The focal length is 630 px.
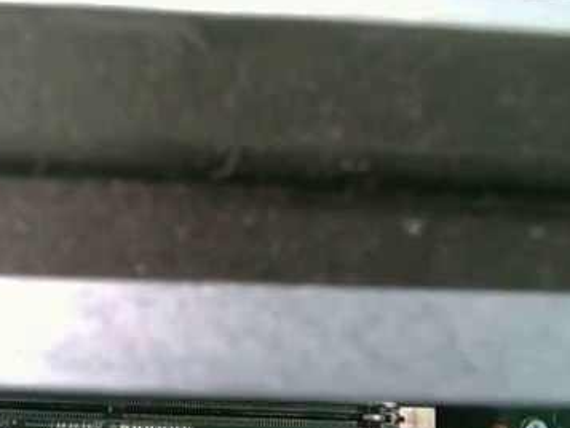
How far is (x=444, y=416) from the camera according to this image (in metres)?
0.162

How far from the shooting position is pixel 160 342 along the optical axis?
2.8 centimetres

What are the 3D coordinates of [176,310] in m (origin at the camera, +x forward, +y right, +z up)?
(0.029, -0.005, -0.004)

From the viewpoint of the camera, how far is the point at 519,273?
0.032 meters

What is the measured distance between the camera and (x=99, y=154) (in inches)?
1.13

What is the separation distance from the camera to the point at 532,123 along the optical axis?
1.28 inches

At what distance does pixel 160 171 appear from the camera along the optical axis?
29mm

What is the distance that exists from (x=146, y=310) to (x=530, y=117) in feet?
0.068

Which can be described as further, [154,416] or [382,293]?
[154,416]

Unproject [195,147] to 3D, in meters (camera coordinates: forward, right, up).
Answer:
(0.029, -0.004, 0.003)

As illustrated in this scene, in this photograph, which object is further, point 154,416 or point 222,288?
point 154,416

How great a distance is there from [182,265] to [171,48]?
0.033 ft

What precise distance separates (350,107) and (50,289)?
0.016m

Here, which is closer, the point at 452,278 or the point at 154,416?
the point at 452,278

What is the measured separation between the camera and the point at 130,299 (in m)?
0.028

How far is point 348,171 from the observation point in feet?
0.100

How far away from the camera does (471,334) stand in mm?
31

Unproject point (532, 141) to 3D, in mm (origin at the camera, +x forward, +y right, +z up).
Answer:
(32, 12, 3)
